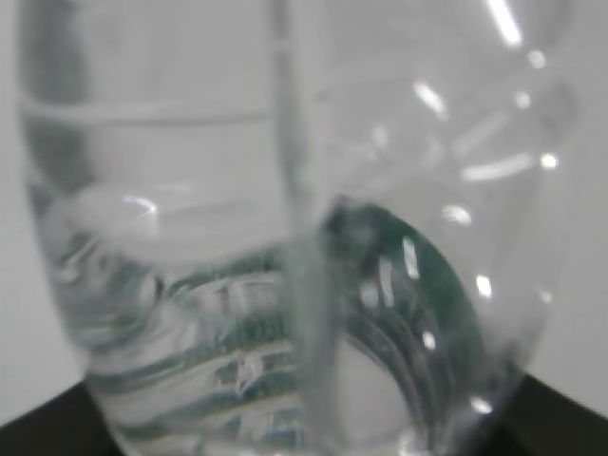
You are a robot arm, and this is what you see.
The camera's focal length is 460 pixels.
Tell me the distance from the camera to the spot at pixel 37,366. Roughly is fine. Write numbers in words.
Twenty-nine centimetres

How far away does the spot at pixel 15,281 sit from the point where this was shot? Roughly is fine. Write numbers in words.
Twenty-eight centimetres

Quick one: depth of the spot at pixel 13,379? Roughly is fine. Write numbers in words.
Twenty-seven centimetres

What distance separates the spot at pixel 37,366 from the spot at pixel 31,300? Roughly is fine. Write numbers in words.
Four centimetres

how far is the spot at pixel 13,379 from the spot at pixel 15,281 in real life
Roughly is fine. Write numbers in words.
Six centimetres

I want to know how far the spot at pixel 31,300 is from the camera. Roughly is fine. Write numbers in words.
Thirty centimetres

